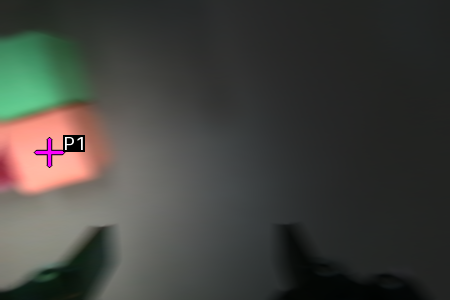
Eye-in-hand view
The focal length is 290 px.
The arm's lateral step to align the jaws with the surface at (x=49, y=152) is 5 inches to the left.
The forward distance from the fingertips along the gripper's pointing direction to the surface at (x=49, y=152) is 3 inches.
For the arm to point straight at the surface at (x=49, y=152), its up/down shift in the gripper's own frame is 1 inch up.
